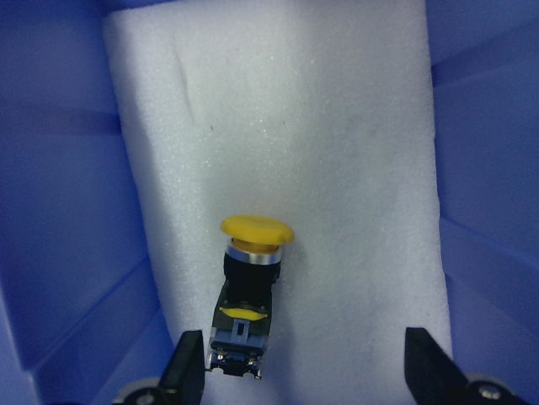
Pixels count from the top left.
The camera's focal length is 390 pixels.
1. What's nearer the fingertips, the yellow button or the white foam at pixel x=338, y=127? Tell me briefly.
closer: the yellow button
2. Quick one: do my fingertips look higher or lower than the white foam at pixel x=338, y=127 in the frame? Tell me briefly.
In the frame, the fingertips appear lower than the white foam at pixel x=338, y=127.
